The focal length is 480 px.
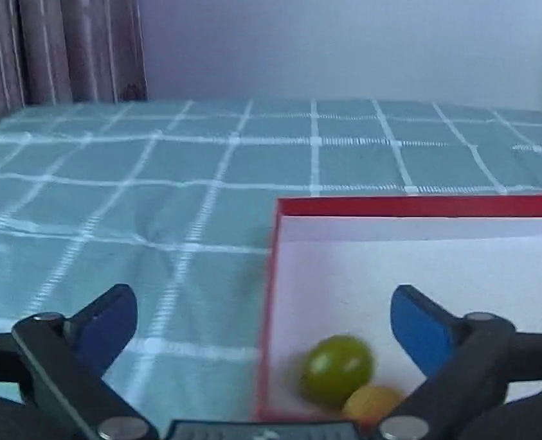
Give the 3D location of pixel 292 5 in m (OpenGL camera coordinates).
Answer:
(0.054, 0.535, -1.116)

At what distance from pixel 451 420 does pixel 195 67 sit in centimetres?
131.9

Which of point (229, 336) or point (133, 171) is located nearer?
point (229, 336)

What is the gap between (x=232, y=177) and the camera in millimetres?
451

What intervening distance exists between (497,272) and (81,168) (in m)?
0.403

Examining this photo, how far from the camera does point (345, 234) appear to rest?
0.344 meters

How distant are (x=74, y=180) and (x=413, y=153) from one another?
354 millimetres

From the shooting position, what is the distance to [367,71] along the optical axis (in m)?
1.133

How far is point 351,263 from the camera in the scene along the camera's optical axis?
323 millimetres

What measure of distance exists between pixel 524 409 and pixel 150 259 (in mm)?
298

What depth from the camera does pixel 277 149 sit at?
20.18 inches

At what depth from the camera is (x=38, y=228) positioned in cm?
36.9

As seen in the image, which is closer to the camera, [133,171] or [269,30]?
[133,171]

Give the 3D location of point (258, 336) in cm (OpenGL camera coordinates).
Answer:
(-0.7, -6.7, -26.8)

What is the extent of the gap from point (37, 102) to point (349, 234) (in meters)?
0.916

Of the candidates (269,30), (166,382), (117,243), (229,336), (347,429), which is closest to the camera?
(347,429)

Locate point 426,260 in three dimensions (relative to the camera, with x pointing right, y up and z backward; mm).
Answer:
(108, -29, -321)

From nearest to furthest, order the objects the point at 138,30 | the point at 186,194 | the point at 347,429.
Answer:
the point at 347,429, the point at 186,194, the point at 138,30

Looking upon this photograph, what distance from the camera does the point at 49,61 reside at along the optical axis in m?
0.957

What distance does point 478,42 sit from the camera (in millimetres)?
1006

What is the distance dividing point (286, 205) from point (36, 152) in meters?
0.342

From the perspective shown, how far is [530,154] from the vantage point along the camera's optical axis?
1.629ft

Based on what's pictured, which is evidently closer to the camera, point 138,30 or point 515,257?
point 515,257
